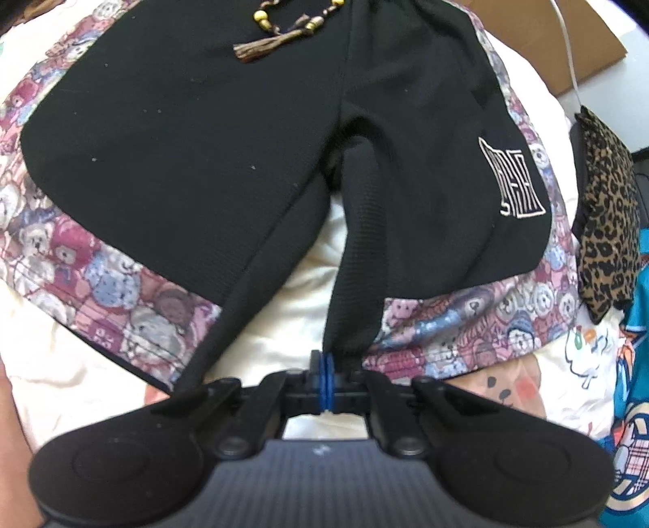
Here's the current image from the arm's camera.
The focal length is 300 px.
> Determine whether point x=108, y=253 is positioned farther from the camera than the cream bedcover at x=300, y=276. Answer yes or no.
no
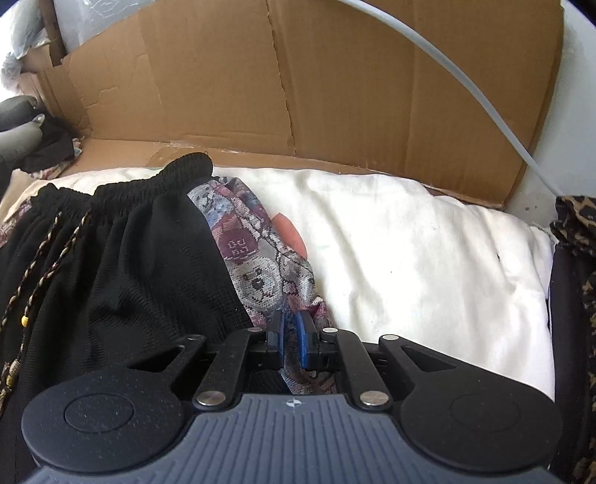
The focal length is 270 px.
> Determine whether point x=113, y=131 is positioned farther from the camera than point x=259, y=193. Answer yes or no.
yes
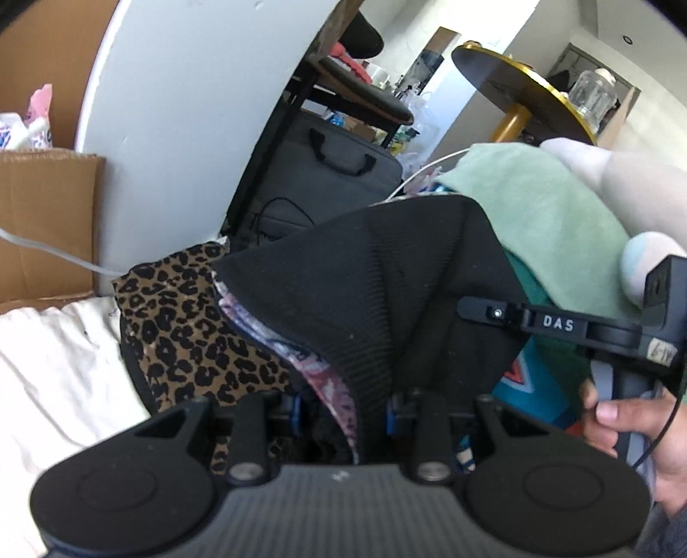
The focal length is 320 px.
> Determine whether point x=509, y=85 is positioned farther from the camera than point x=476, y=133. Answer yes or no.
no
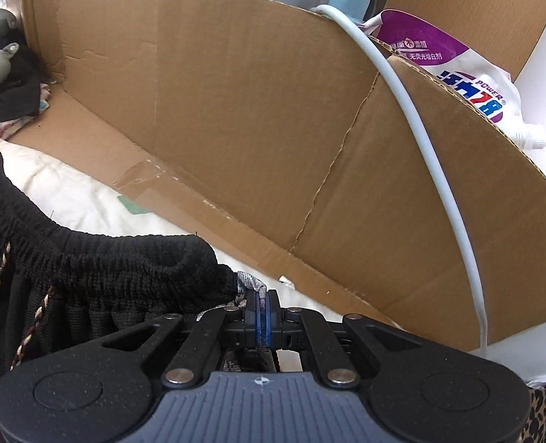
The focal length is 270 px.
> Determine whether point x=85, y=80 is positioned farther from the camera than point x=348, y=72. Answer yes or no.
yes
